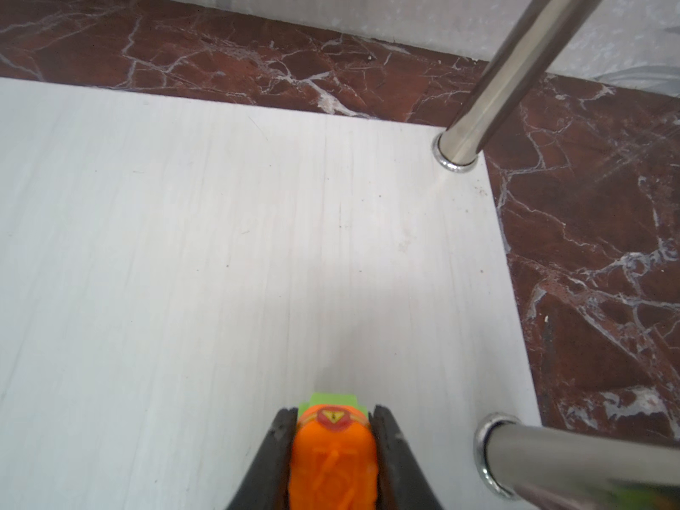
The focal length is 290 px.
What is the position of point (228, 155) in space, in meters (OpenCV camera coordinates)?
(-0.065, -0.054, 0.166)

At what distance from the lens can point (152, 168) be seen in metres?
0.155

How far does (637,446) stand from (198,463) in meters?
0.146

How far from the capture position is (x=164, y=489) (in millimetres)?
108

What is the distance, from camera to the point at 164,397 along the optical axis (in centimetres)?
11.9

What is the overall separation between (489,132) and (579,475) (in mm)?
155

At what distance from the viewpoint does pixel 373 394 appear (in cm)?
13.2

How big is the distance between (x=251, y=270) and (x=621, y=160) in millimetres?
391

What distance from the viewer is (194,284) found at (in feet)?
0.448

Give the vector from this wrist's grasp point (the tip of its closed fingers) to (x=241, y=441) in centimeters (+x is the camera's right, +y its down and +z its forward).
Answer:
(-3.6, 2.2, 2.4)

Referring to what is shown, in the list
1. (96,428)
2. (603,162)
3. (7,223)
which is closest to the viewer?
(96,428)

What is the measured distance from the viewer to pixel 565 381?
21.8 centimetres

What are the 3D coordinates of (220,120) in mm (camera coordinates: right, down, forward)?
(-73, -76, 173)

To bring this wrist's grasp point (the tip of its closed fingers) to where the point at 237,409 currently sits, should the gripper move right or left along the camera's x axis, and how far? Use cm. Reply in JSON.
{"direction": "left", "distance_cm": 3.9}

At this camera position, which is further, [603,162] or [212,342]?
[603,162]

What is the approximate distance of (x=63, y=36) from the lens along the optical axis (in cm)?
26.0

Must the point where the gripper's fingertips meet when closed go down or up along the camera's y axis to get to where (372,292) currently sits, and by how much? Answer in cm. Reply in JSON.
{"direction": "up", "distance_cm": 3.3}

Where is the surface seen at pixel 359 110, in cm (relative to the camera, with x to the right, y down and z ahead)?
(1.8, -13.2, 28.3)

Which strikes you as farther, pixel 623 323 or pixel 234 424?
pixel 623 323

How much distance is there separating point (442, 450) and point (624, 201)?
12.32 inches

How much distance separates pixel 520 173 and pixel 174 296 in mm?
309

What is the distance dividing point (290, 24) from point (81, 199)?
279 mm

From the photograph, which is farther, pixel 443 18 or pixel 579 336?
pixel 443 18

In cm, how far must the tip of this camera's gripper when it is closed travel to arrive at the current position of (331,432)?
2.3

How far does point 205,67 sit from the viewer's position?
272 millimetres

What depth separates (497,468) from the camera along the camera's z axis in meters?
0.126

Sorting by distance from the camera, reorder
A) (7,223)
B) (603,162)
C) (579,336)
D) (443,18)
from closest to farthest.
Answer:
(7,223) < (579,336) < (603,162) < (443,18)
